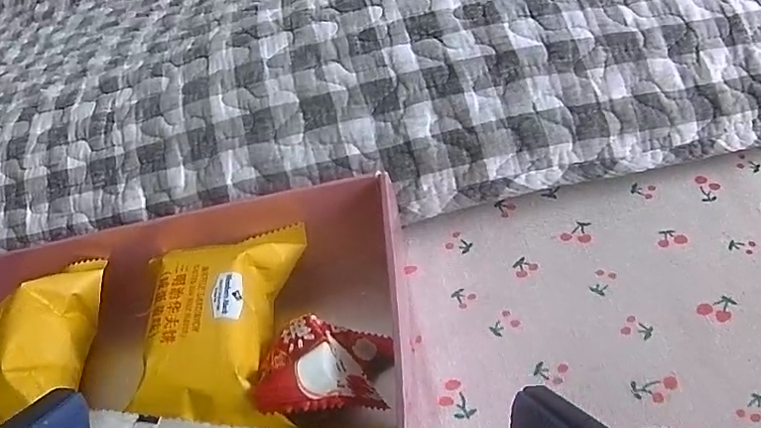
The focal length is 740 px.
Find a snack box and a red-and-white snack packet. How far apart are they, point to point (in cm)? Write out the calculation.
Snack box: at (346, 278), depth ~ 33.4 cm
Red-and-white snack packet: at (314, 367), depth ~ 25.4 cm
Difference across the image ~ 3.0 cm
Depth difference = 33.4 - 25.4 = 8.0 cm
Total distance = sqrt(difference across the image**2 + depth difference**2) = sqrt(3.0**2 + 8.0**2) = 8.5 cm
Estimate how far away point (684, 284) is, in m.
0.274
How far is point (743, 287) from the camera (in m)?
0.261
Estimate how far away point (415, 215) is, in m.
0.343
